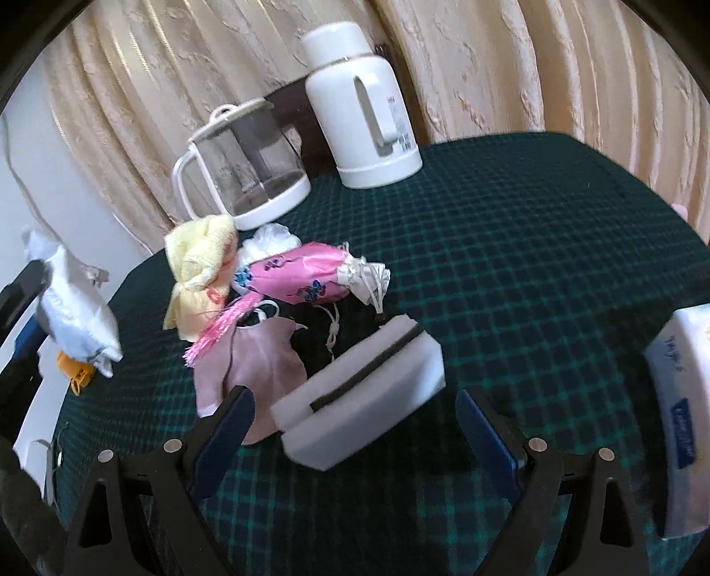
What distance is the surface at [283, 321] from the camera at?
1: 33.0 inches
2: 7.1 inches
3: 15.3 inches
2

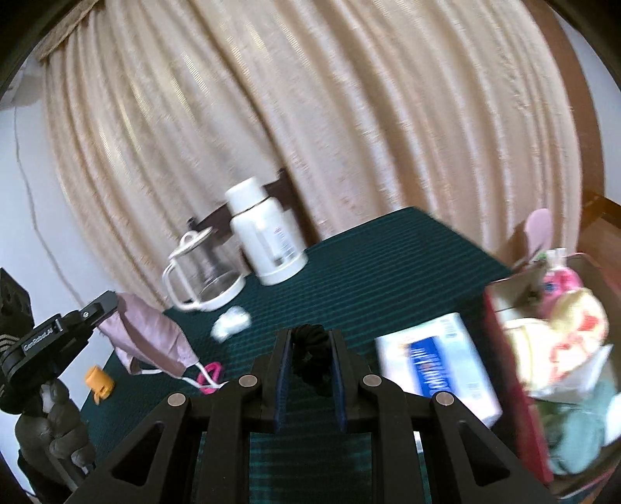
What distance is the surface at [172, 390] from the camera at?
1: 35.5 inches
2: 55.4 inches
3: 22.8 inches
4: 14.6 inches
4

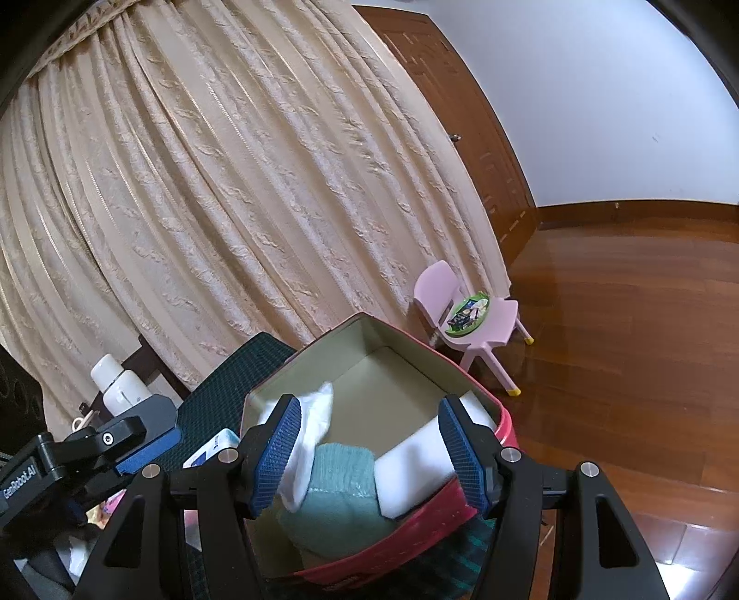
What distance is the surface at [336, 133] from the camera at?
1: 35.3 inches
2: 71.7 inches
1

